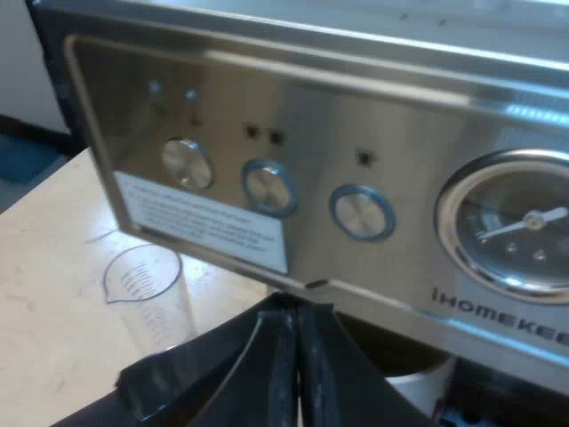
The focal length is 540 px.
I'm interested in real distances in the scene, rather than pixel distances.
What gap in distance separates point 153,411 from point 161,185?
0.081 meters

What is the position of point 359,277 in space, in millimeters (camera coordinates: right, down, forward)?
(21, 17, 173)

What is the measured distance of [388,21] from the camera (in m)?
0.127

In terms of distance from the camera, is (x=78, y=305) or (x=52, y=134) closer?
(x=78, y=305)

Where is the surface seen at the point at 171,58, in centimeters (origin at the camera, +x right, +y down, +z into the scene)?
(-3.4, -4.6, 15.3)

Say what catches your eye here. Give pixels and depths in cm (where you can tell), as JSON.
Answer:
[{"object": "pale wooden table", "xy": [44, 294], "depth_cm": 50.8}, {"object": "measuring glass", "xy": [151, 294]}, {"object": "white label", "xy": [199, 222], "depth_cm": 19.5}]

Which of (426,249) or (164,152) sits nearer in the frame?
(426,249)

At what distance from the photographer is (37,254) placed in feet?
1.796

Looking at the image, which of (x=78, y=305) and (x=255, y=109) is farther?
(x=78, y=305)

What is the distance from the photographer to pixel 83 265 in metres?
0.532

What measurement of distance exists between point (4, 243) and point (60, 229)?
0.056 meters

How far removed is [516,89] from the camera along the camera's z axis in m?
0.114

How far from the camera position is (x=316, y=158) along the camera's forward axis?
0.151 meters

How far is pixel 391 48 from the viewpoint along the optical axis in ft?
0.403

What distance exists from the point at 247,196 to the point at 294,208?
1.7 cm

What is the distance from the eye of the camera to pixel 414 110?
12.8cm

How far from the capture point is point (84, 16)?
0.521 feet

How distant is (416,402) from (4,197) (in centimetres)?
187.8
